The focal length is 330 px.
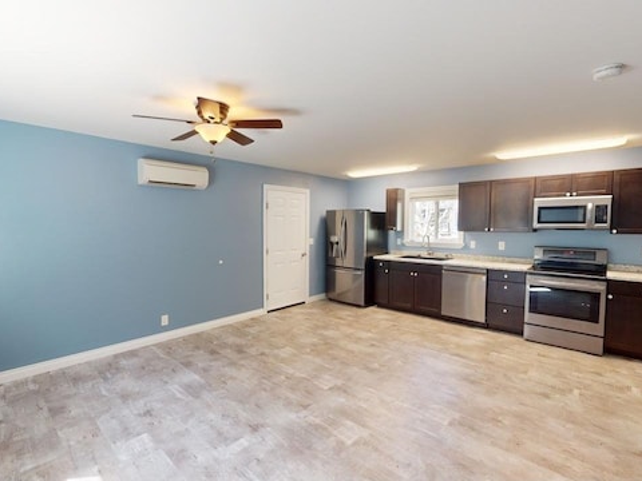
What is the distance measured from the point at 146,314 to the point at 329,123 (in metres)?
3.11

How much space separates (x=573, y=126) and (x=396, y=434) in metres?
3.15

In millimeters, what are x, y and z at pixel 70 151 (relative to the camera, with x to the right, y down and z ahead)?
(-2587, -912, 3356)

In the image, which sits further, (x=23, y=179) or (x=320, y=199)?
(x=320, y=199)

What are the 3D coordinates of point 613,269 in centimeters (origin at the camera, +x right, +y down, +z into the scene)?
(360, 36, 421)

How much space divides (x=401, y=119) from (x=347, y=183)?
3955 mm

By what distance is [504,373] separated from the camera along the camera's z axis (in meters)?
3.35

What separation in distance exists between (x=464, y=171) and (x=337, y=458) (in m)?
4.67

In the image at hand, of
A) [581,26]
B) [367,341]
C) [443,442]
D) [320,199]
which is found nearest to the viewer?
[581,26]

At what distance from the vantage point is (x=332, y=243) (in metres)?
6.25

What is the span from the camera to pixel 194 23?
1.58 meters

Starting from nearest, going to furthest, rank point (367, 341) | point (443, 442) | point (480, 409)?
point (443, 442), point (480, 409), point (367, 341)

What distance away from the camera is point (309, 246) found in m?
6.16

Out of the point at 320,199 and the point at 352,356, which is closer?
the point at 352,356

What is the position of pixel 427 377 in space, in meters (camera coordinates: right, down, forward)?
(1.02, 1.33, 3.25)

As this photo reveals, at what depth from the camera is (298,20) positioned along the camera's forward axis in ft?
5.10

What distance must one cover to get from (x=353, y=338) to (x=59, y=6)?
157 inches

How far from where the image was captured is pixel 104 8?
4.76 ft

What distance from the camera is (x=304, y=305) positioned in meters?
5.98

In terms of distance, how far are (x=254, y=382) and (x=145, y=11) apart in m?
2.90

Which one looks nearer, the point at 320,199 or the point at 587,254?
the point at 587,254

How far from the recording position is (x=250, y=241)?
5.18 m

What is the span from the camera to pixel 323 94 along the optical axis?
2.42 meters
